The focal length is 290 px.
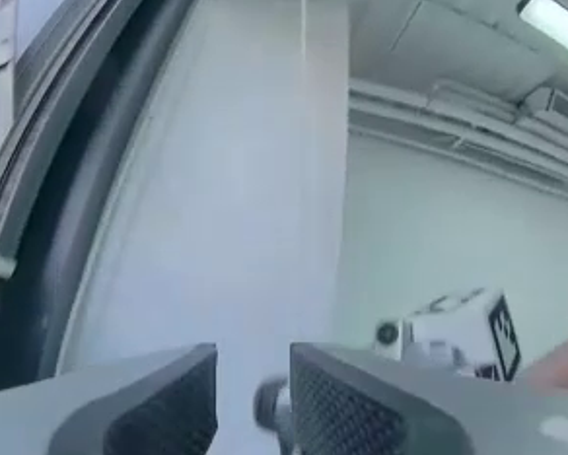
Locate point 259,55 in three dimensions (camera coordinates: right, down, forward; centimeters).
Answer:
(-2.5, -21.0, 32.3)

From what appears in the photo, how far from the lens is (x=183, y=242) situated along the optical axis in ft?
0.824

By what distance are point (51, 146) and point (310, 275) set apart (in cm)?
24.9

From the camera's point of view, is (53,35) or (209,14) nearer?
(53,35)

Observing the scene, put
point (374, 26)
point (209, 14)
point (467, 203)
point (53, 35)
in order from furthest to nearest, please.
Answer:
point (467, 203) > point (374, 26) > point (209, 14) > point (53, 35)

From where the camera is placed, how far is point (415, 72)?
1825 millimetres

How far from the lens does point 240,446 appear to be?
0.216 metres

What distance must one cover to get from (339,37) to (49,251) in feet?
1.370

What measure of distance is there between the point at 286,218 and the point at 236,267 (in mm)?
65

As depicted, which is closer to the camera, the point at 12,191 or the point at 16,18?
the point at 12,191

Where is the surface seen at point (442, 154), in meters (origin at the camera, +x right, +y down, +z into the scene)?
(1.227, -0.541, 2.123)

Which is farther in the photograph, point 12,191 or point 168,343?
point 168,343

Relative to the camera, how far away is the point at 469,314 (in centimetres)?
16.3

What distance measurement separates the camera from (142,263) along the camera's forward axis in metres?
0.240

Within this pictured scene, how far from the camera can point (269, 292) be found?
25.3 centimetres

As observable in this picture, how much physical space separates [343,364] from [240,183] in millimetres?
214

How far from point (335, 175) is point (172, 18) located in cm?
26.9

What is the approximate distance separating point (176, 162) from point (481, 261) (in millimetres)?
2409

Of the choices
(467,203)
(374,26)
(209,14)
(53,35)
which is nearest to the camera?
(53,35)

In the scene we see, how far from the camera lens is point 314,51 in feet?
1.110

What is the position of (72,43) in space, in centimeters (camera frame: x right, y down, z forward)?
(-18.9, -16.9, 19.7)

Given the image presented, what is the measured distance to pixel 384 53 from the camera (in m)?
1.724

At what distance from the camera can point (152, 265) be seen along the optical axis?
0.241 m
